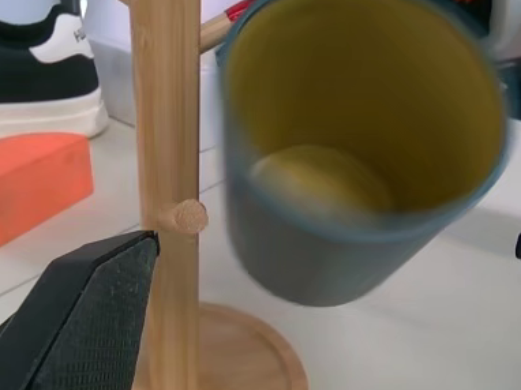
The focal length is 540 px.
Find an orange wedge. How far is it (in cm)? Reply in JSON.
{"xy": [25, 183], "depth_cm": 36.1}
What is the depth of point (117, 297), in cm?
8.2
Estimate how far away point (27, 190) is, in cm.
36.4
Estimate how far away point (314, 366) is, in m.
0.286
